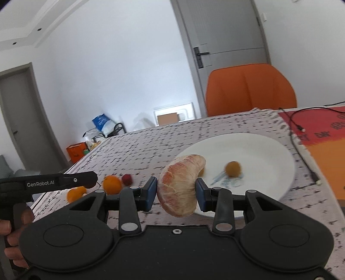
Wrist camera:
Q1. The white plate at x=265, y=151 is how far from pixel x=57, y=156?
[A] 299.0 cm
[B] 419.6 cm
A1. [A]

Q2. Does the camera see pixel x=57, y=156 at a greater distance than pixel x=108, y=166?
[A] No
[B] Yes
A2. [B]

Q3. How far into the scene is the white plate at x=265, y=151, counting from the camera?
[A] 25.4 cm
[B] 17.7 cm
A3. [A]

Q4. checking depth order, pixel x=196, y=110 or the large peeled pomelo segment at x=180, y=186 nearer the camera?
[A] pixel x=196, y=110
[B] the large peeled pomelo segment at x=180, y=186
A4. [B]

Q5. I want to know how far pixel x=99, y=149 is from the camera.
[A] 103.1 cm
[B] 56.5 cm
A5. [B]

Q6. Pick the farther one: pixel x=234, y=150 or pixel x=54, y=93.
[A] pixel x=54, y=93
[B] pixel x=234, y=150
A6. [A]

Q7. Tell me the distance from the camera to pixel x=306, y=95.
[A] 84.2 cm
[B] 123.7 cm
A7. [A]

Q8. How far would I have to move to get from pixel x=234, y=150 to the large peeled pomelo segment at x=180, y=186 in a straight line?
[A] 35.3 cm
[B] 20.6 cm
A8. [B]

